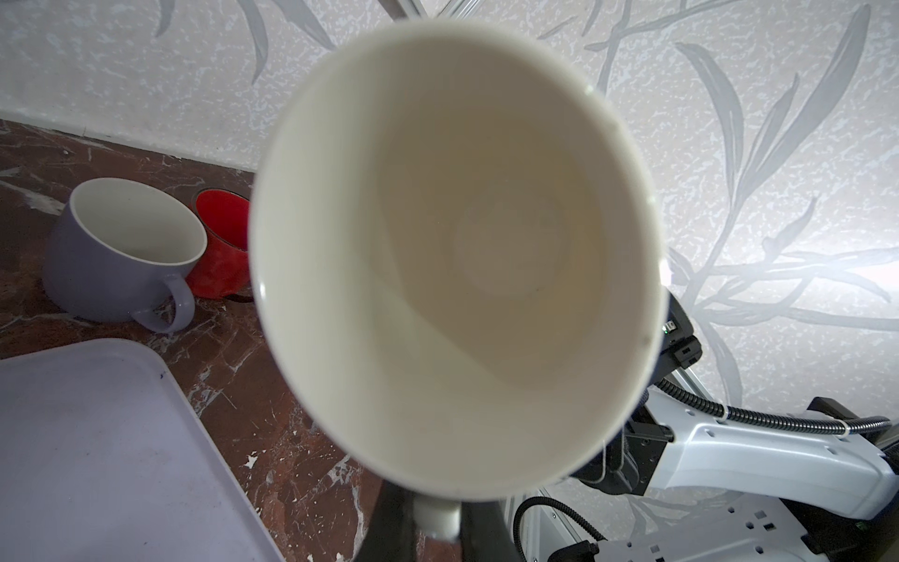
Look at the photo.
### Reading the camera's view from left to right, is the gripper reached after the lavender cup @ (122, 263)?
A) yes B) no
A

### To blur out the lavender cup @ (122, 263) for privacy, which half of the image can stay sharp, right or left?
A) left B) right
B

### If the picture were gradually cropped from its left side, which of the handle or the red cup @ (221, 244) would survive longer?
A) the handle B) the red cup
A

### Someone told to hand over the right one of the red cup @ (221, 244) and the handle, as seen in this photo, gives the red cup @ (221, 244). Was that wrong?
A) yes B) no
A

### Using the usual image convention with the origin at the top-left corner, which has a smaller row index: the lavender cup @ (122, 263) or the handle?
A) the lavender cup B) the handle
A

